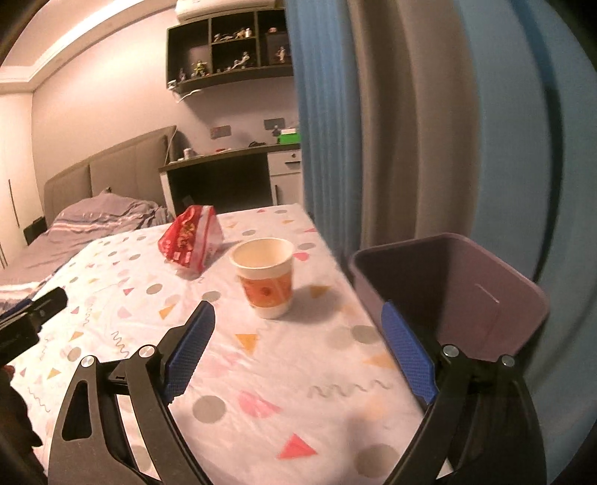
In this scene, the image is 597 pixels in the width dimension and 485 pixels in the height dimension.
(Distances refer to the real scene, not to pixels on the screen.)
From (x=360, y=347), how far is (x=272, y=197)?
51.06 inches

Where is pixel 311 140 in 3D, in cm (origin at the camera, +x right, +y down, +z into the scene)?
(6.1, -47.0, 98.5)

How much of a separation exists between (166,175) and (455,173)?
4.836 feet

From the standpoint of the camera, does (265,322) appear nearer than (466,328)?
Yes

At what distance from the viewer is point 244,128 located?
1705 mm

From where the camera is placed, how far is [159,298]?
30.2cm

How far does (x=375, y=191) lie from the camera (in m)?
0.450

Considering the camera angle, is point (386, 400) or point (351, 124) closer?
point (386, 400)

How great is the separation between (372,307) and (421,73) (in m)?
0.376

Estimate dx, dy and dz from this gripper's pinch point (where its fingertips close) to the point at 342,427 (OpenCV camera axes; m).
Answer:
(0.033, 0.107, 0.005)

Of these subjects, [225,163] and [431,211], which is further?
[225,163]

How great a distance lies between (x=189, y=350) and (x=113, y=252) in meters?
0.604

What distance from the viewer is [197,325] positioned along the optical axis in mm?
87

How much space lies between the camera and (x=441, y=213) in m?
0.349

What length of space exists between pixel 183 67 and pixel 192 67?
7.7cm

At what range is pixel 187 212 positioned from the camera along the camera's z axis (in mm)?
411

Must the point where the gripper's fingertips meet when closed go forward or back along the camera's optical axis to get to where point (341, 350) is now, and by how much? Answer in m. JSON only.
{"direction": "forward", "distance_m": 0.079}

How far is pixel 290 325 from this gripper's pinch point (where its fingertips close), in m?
0.131

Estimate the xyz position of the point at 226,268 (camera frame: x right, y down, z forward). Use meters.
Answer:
(-0.120, 0.043, 0.371)

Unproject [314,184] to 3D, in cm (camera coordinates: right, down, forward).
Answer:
(7.8, -28.3, 108.4)

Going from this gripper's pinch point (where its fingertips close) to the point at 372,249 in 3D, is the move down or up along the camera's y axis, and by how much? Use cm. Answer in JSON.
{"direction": "up", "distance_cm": 2.7}

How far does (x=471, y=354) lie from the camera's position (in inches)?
11.40

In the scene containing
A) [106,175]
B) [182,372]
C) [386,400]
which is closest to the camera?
[182,372]

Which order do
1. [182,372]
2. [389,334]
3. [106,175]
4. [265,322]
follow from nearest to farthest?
[182,372], [389,334], [265,322], [106,175]

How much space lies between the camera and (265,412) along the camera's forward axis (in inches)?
5.97

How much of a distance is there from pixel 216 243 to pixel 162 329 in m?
0.210

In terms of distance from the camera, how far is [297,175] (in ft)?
4.540
